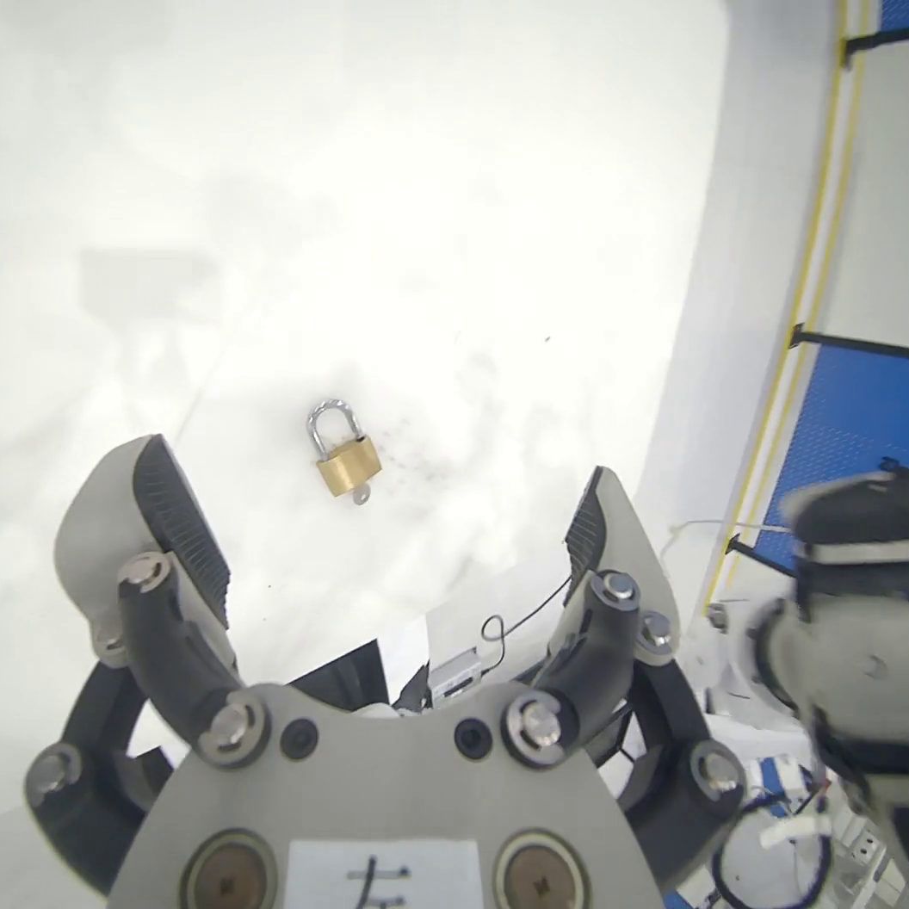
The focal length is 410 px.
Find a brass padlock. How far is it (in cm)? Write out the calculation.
Position in the image: (353, 462)
Opposite edges: (316, 465), (370, 439)
Apparent size = sqrt((370 - 316)^2 + (465 - 439)^2) = 60 px
Physical size ≈ 4.5 cm
Distance = focal length * physical size / apparent size = 410 * 4.5 / 60 = 30.8 cm
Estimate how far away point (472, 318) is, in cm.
34.4
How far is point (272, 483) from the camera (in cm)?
30.9
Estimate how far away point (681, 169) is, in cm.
40.0
